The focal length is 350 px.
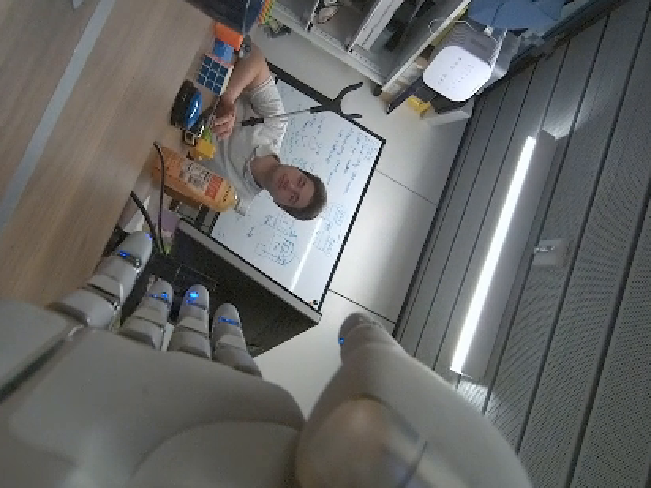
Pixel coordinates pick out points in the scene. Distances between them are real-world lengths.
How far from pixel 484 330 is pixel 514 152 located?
985 millimetres

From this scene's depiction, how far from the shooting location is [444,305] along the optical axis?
2.157m

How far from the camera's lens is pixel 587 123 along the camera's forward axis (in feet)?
6.203

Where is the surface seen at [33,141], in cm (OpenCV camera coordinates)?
(-19.4, -6.4, 20.6)

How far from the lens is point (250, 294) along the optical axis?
0.762 meters

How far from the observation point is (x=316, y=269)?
207.3cm

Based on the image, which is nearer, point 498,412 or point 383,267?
point 498,412

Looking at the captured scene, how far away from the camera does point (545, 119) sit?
2.119 m

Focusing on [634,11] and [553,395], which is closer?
[553,395]

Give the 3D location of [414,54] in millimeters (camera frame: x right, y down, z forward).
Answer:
(440, -912, 2020)

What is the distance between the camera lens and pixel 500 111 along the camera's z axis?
2483 mm

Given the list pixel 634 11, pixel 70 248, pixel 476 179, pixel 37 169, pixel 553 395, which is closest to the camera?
pixel 37 169

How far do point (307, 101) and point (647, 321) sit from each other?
1.687m

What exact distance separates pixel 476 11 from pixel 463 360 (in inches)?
58.66

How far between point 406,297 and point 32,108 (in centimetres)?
243.8

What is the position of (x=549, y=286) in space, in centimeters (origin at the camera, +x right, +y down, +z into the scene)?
(93.1, 17.8, 170.0)

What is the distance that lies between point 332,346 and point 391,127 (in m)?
1.401

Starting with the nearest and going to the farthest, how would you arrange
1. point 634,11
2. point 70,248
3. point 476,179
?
point 70,248 → point 634,11 → point 476,179

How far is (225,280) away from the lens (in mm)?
754

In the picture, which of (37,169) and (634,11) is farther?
(634,11)

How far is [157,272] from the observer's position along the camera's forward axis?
51.2 centimetres

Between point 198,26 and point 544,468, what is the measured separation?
1.655 m

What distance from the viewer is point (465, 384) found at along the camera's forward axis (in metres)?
1.829
